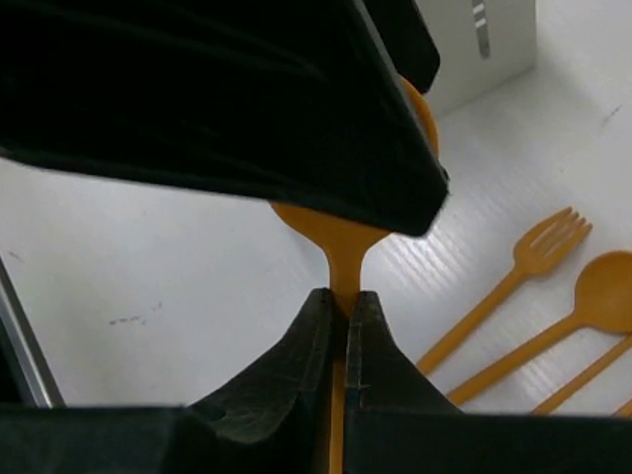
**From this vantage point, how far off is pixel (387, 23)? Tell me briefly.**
That's 15.4 cm.

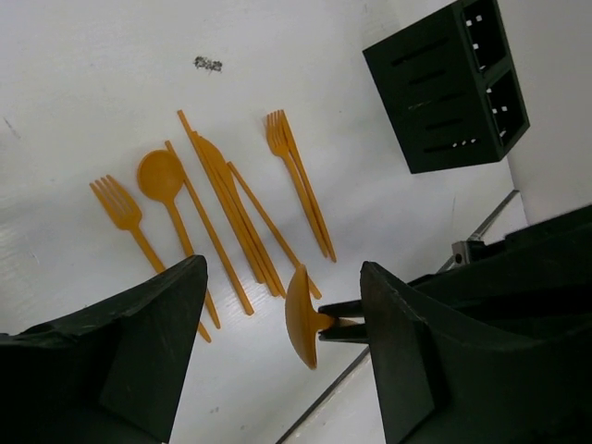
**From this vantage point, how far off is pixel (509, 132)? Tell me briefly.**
That's 46.9 cm.

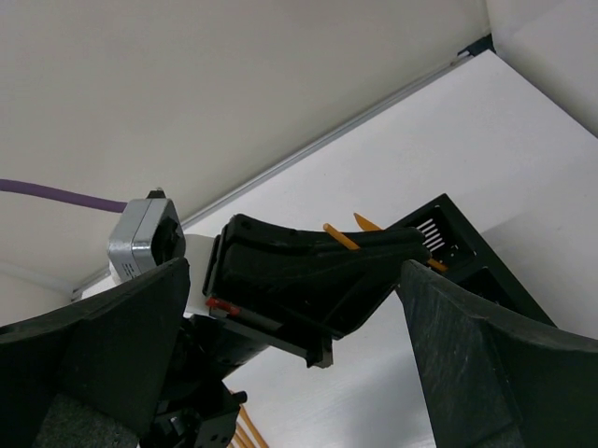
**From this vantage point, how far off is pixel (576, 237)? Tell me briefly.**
That's 45.3 cm.

